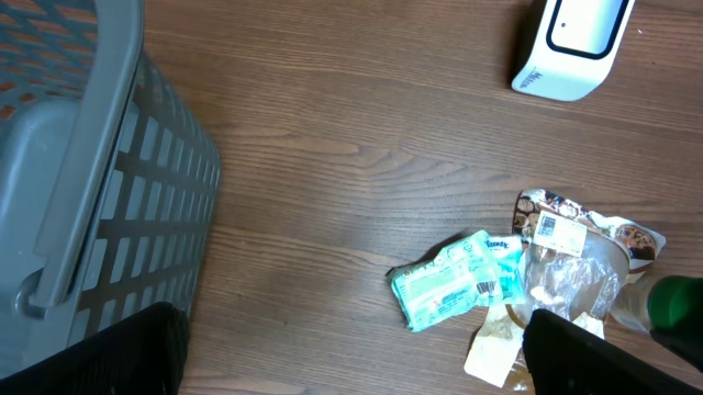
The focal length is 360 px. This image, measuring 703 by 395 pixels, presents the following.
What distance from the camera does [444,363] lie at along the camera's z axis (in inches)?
16.05

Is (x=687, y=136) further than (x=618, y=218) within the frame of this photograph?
Yes

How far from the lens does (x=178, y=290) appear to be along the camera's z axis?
1.050 feet

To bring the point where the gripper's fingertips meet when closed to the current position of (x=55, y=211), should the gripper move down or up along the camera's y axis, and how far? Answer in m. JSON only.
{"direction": "up", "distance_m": 0.029}

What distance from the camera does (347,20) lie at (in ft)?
1.45

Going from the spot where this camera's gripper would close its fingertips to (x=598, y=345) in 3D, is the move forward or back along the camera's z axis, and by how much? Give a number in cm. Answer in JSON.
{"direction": "back", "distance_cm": 2.3}

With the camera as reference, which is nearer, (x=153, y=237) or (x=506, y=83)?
(x=153, y=237)

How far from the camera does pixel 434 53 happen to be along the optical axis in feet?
1.45

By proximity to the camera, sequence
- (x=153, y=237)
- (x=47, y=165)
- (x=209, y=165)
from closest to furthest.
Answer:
1. (x=153, y=237)
2. (x=209, y=165)
3. (x=47, y=165)

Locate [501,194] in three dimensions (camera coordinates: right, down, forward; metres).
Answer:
(0.178, -0.005, 0.428)

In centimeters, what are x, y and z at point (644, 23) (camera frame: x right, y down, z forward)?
(37.5, -22.6, 45.6)

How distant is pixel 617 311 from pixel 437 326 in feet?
0.68

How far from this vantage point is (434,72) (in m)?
0.44

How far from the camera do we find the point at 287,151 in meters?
0.42

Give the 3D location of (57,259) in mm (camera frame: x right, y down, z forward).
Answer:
(-119, 24, 142)

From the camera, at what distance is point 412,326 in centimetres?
38.3

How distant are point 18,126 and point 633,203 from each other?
710 millimetres

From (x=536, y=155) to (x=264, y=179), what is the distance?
0.33 m

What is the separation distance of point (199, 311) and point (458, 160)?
0.35 meters

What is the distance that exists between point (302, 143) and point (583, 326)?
369 mm

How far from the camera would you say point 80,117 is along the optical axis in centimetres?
14.6

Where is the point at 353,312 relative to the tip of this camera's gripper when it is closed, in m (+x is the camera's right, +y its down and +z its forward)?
(0.001, 0.097, 0.314)

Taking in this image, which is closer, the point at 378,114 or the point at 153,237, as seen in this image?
the point at 153,237

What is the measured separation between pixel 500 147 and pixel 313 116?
0.753 feet

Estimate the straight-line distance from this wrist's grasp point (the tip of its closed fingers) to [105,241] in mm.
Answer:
154

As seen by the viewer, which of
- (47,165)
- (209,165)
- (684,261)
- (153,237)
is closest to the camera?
(153,237)

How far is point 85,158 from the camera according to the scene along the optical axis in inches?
5.68
